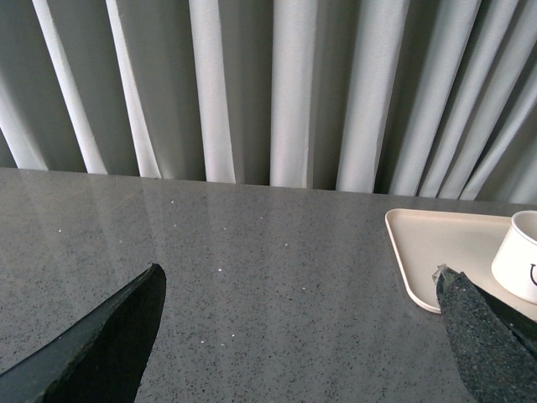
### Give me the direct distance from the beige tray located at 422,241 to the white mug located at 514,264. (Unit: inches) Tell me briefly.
roughly 5.3 in

